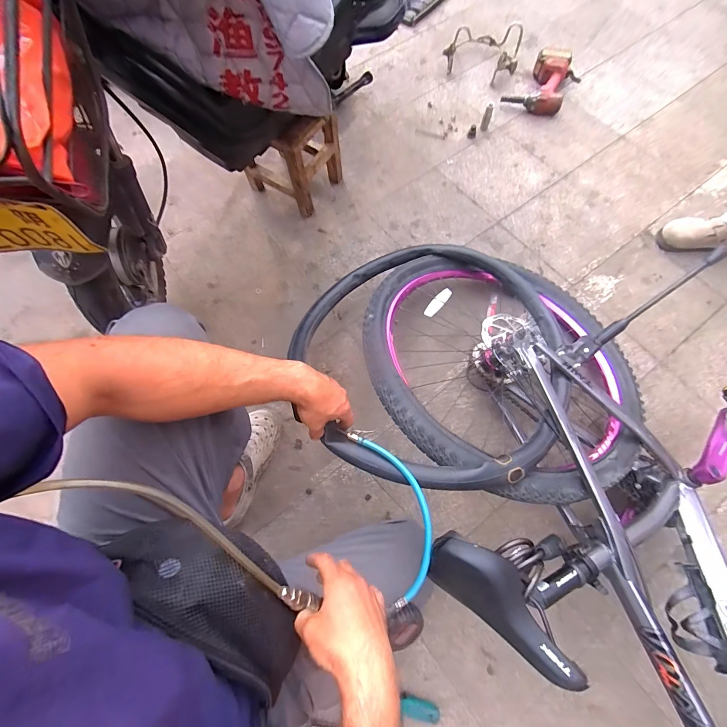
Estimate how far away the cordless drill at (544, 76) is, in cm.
122.9
